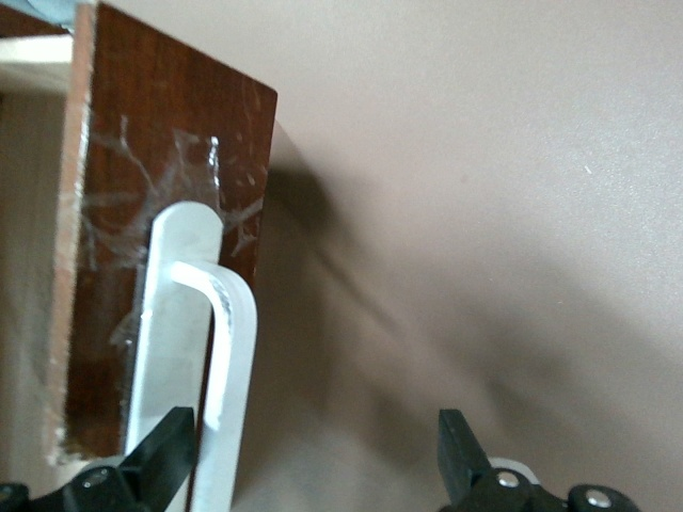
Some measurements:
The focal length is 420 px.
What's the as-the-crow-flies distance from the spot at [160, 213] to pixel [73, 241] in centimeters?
Approx. 3.1 cm.
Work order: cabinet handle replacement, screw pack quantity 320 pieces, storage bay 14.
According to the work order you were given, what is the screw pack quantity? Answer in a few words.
320 pieces
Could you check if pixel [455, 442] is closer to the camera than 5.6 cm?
No.
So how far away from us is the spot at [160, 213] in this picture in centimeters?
Approx. 16.0 cm.
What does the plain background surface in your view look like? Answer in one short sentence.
It is a plain, pale beige surface with some soft shadows on it.
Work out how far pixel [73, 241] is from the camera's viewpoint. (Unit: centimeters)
Approx. 13.9 cm.
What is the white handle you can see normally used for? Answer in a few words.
Pulling something open or shut
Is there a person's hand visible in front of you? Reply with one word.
No
